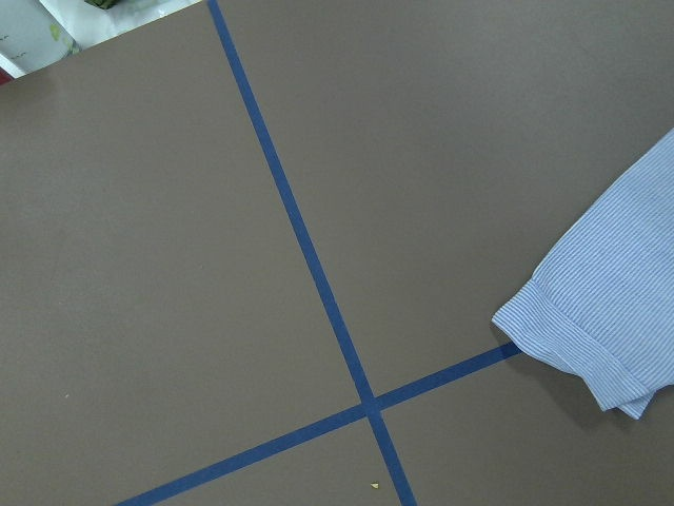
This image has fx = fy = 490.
### The spot at pixel (264, 35) and the spot at pixel (309, 218): distance?
A) 9.3 cm
B) 36.9 cm
C) 4.6 cm
D) 18.5 cm
D

### the spot at pixel (455, 401) further from lens than the spot at pixel (234, 152)
A) No
B) Yes
A

### Please report the distance between the lens and the spot at pixel (450, 333).
A) 20.3 cm
B) 67.3 cm
C) 122.7 cm
D) 37.0 cm
D

### What's the straight distance from the spot at pixel (450, 333) over to the spot at pixel (455, 401)?
A) 2.6 cm
B) 4.9 cm
B

### How far away does the spot at pixel (138, 334) sit from the point where this was shot?
A) 72.5 cm
B) 39.5 cm
B

### How far from the spot at pixel (96, 151) is the spot at pixel (234, 152)?
A) 12.8 cm
B) 6.5 cm
A

### Find the distance between the spot at pixel (264, 35) and the camera.
A) 45.2 cm
B) 30.9 cm
A

